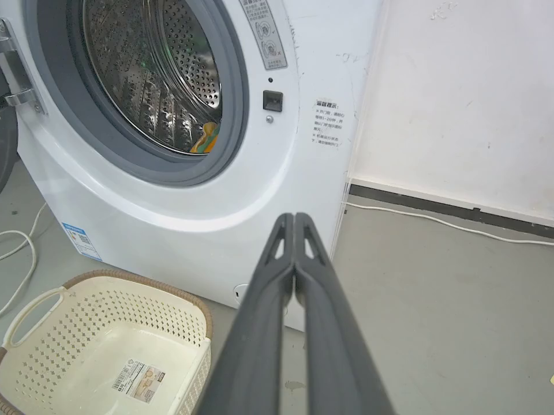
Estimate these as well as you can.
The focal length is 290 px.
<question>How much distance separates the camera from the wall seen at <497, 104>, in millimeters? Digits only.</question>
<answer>654</answer>
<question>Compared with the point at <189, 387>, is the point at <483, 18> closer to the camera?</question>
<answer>no</answer>
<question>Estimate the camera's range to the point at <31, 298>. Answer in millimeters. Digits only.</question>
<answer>661</answer>
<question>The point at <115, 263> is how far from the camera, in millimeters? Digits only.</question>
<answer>682</answer>
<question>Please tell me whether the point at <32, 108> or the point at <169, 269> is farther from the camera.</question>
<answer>point at <169, 269></answer>
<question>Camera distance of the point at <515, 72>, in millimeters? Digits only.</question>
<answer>604</answer>
